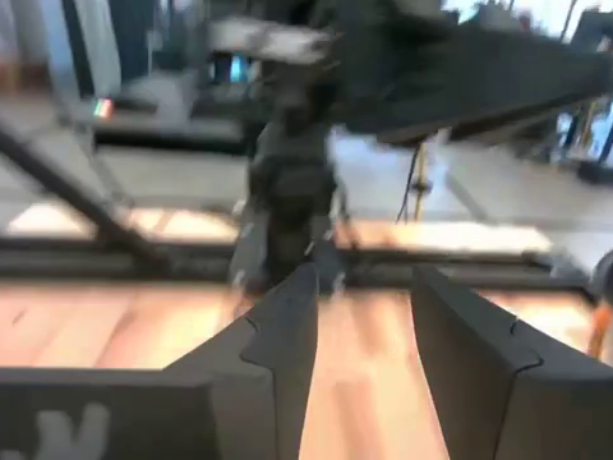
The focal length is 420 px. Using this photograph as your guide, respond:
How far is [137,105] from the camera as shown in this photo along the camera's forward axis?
2.850ft

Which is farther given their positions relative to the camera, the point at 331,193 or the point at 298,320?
the point at 331,193

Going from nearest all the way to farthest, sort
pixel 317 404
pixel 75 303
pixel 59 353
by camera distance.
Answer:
1. pixel 317 404
2. pixel 59 353
3. pixel 75 303

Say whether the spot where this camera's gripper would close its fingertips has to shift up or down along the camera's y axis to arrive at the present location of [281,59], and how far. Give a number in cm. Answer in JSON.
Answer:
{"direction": "up", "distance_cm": 8.2}

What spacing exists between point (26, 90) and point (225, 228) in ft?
16.678

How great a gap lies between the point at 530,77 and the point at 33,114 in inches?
175.37

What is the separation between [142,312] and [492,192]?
10.958ft

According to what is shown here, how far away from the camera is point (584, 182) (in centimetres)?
371.1

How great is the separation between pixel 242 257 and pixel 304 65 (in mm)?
334

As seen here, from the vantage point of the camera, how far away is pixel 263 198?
0.420 metres

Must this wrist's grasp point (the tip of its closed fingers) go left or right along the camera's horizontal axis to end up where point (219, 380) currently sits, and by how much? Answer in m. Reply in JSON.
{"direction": "left", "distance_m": 0.026}

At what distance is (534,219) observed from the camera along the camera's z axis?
283.8 centimetres

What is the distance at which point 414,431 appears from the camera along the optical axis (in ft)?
1.026

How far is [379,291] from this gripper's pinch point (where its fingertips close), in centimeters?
37.8

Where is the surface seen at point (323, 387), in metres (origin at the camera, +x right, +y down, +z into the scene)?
(0.015, 0.133, 0.347)

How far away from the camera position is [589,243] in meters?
2.565

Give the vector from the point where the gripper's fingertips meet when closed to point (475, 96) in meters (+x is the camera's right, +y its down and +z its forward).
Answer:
(0.036, -0.061, 0.019)

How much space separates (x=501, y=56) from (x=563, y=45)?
0.055 ft

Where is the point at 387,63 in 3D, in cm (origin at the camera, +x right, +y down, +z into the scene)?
(3.0, -6.1, 15.0)

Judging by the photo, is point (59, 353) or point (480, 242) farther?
point (480, 242)

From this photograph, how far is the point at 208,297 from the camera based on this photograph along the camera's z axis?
17.66 inches

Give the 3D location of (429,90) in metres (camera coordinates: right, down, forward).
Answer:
(0.042, -0.048, 0.139)

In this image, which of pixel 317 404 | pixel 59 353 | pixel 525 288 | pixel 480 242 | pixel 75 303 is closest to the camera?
pixel 317 404

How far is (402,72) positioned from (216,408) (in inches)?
5.60

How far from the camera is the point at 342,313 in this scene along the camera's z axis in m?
0.436

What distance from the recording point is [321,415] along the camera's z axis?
0.322m

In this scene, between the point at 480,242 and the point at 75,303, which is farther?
the point at 480,242
